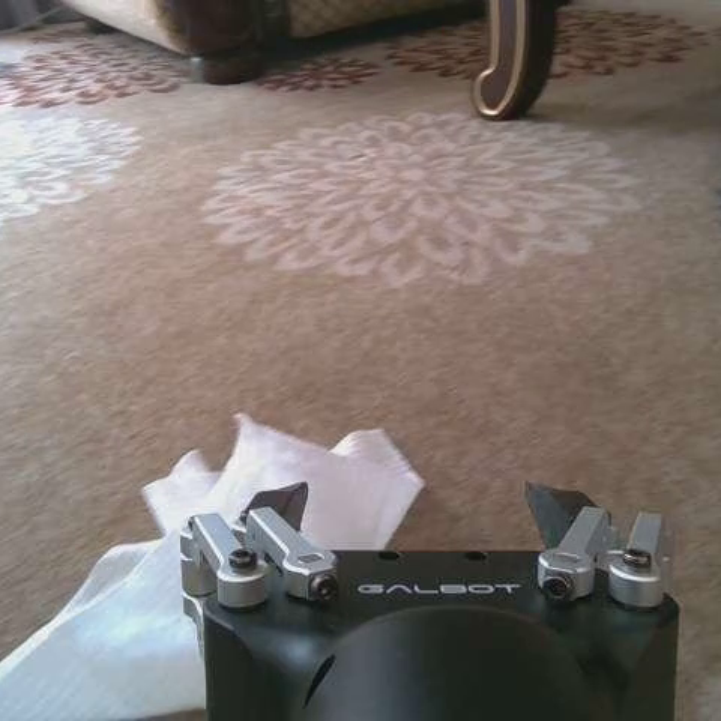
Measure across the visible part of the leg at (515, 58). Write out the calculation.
Real size ≈ 7.4 cm
Edge pixels: (490, 54), (550, 64)
Apparent size = √((550 - 490)² + (64 - 54)²) = 61 px
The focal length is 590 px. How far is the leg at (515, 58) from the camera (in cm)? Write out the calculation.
Depth = focal length × real size / apparent size = 590 × 7.4 / 61 = 71.6 cm
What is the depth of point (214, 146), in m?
0.729
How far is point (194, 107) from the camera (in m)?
0.877
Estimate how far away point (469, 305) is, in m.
0.423
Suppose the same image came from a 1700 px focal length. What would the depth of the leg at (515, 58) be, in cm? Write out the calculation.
Depth = focal length × real size / apparent size = 1700 × 7.4 / 61 = 206.2 cm
